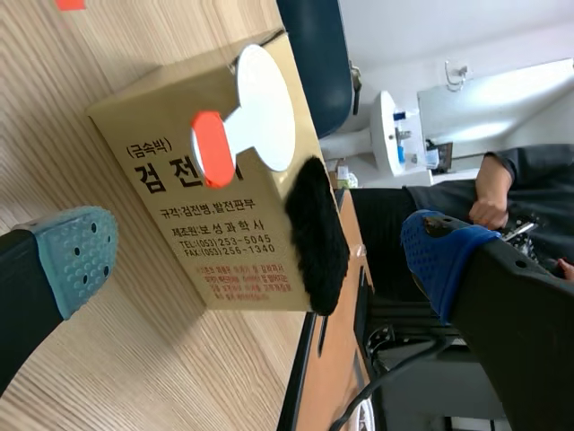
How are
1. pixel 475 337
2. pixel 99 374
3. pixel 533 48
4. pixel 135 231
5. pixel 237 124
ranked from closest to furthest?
pixel 475 337 < pixel 237 124 < pixel 99 374 < pixel 135 231 < pixel 533 48

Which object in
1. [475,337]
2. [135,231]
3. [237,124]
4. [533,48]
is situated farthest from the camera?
[533,48]

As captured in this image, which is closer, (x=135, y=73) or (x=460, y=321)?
(x=460, y=321)

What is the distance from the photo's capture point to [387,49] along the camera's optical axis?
226.6 cm

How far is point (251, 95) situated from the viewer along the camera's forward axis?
0.593 ft

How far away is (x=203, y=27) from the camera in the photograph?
32.9cm

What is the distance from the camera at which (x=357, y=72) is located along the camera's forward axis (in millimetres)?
2290

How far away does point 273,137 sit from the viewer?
199 mm

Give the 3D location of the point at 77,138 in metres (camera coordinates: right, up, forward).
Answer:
(-0.123, 0.043, 0.199)

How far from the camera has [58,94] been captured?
191mm

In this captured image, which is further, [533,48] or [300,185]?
[533,48]

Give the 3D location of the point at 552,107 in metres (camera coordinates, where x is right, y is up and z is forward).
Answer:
(1.771, 0.723, 2.364)

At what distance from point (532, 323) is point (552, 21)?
279.2 cm

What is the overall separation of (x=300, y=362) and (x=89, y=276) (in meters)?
0.40

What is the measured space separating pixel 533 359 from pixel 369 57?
8.396 ft

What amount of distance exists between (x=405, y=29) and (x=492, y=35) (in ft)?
2.02

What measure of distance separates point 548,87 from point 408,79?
0.92m

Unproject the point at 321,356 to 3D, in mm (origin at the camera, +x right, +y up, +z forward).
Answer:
(44, -217, 533)

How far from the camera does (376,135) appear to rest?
2.25m

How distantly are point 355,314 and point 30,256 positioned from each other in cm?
74.3

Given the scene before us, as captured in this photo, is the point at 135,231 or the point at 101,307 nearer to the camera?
the point at 101,307

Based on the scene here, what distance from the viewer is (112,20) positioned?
230 mm

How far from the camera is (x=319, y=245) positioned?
0.741ft
